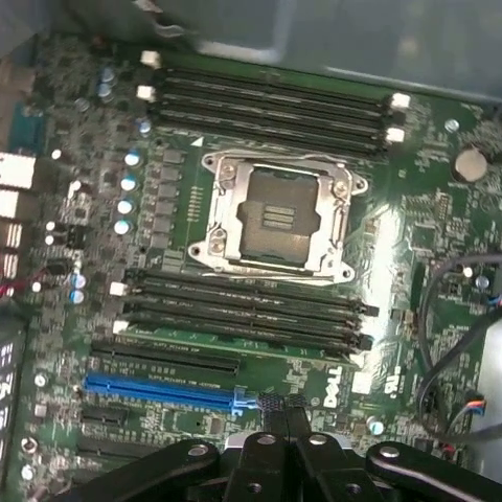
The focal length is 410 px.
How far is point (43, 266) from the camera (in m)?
0.241
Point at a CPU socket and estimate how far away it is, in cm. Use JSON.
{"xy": [278, 208], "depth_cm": 25.6}
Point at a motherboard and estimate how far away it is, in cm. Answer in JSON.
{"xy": [241, 229], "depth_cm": 24.9}
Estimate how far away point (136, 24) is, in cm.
23.1
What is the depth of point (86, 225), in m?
0.254
